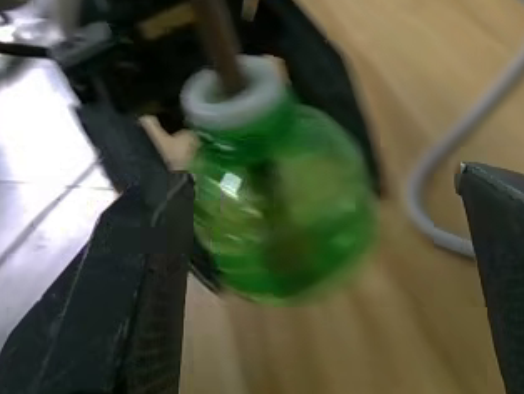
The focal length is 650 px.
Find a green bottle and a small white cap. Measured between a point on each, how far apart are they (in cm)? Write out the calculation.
Green bottle: pixel (286, 219), depth ≈ 13.9 cm
Small white cap: pixel (209, 111), depth ≈ 13.3 cm
Difference across the image ≈ 2.8 cm
Depth difference = 13.9 - 13.3 = 0.6 cm
Distance = √(difference across the image² + depth difference²) = √(2.8² + 0.6²) = 2.9 cm
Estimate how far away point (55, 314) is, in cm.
6.6
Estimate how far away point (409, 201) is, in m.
0.330
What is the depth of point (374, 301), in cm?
30.2
